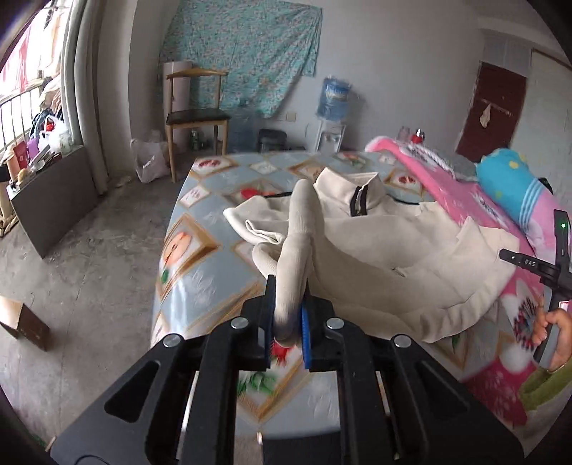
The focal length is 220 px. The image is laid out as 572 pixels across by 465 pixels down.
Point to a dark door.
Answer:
(492, 111)

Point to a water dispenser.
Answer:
(334,107)

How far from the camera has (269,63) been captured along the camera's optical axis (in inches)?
57.95

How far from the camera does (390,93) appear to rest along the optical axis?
1.789 metres

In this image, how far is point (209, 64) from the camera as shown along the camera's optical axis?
1366mm

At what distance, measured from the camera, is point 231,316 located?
23.8 cm

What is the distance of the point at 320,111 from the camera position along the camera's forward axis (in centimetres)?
175.1

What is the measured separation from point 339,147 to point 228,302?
1.950 metres

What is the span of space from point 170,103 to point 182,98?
26.0 centimetres

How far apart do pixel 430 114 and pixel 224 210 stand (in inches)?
110.34

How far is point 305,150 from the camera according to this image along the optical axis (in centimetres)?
205.0

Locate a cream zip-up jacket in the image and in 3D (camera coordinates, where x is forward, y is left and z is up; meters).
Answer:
[386,250], at (0.344, -0.167, -0.038)

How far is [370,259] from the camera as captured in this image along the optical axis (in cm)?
32.6

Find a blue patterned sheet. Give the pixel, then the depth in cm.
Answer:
[200, 272], 27.6 cm

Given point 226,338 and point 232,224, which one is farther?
point 232,224

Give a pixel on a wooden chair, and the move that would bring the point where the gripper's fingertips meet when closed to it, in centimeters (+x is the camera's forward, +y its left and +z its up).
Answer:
(195, 104), offset (141.9, 78.9, 109.7)

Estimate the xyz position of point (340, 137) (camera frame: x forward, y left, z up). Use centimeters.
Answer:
(184.9, -48.7, 82.8)

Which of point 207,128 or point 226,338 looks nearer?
point 226,338

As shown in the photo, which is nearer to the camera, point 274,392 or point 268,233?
point 274,392

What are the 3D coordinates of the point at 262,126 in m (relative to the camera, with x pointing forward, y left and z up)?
(1.849, 0.224, 0.925)

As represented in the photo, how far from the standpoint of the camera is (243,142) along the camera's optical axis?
1.751 metres

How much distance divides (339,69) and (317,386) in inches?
86.07
